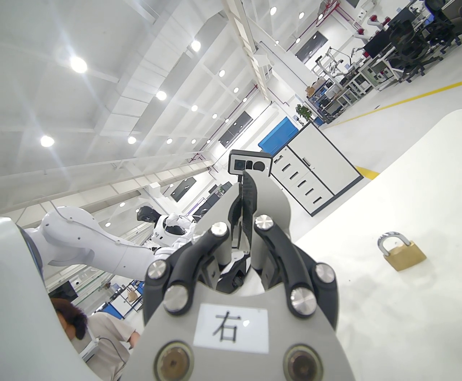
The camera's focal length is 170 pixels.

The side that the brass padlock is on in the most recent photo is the right.
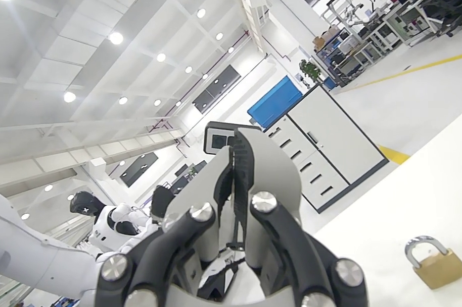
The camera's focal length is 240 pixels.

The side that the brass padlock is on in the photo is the right.
